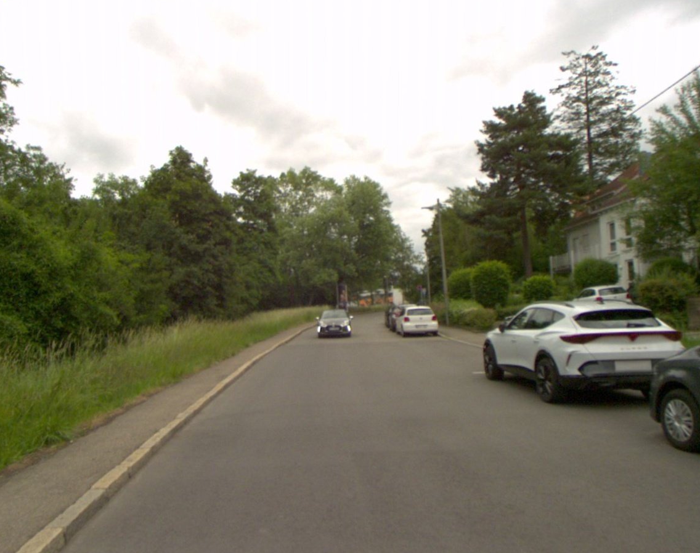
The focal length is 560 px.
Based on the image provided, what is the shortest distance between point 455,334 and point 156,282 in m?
13.1

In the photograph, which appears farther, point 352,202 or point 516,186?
point 352,202

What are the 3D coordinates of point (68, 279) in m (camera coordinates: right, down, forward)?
(-7.01, 0.07, 13.24)

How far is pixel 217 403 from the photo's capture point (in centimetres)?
972

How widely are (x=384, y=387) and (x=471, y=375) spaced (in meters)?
2.40

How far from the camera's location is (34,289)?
1244 centimetres

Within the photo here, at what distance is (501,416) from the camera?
25.8 ft

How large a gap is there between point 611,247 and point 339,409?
35.5 m

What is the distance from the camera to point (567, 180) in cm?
4283

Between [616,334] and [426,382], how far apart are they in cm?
422

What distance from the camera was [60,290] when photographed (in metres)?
12.7

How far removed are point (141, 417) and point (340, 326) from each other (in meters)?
20.7

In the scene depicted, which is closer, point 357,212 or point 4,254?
point 4,254

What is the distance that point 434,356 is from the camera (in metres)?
16.4

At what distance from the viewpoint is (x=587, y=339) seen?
7.81 m

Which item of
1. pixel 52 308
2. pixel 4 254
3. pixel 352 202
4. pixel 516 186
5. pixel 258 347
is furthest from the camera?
pixel 352 202

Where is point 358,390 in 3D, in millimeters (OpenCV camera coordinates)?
(101, 2147, 10492)

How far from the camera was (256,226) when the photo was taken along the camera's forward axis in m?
48.5

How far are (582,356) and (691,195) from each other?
23349mm

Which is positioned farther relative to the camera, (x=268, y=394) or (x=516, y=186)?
(x=516, y=186)

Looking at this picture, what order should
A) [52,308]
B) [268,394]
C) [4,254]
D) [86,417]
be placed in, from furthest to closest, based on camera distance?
[52,308], [4,254], [268,394], [86,417]

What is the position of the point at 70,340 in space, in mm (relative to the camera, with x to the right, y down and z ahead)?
(-6991, 1592, 13205)

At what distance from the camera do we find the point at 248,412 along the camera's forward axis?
28.8 feet
